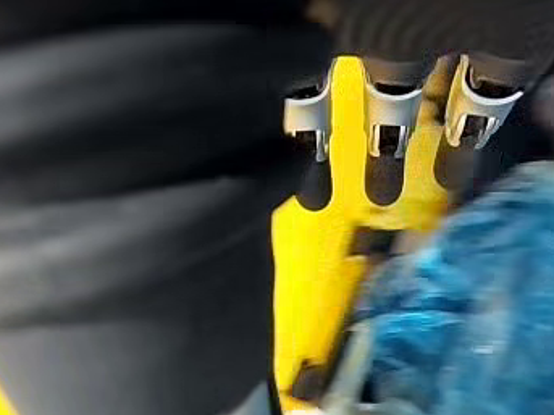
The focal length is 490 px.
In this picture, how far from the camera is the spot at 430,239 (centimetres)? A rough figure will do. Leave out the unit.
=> 32
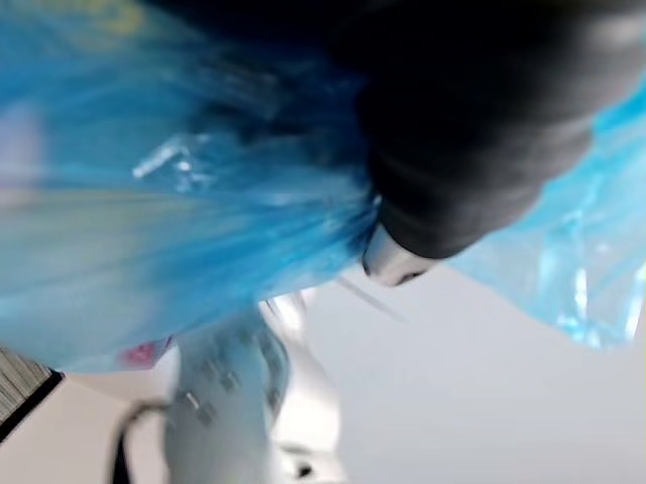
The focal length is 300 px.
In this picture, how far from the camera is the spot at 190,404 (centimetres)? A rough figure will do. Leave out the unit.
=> 14
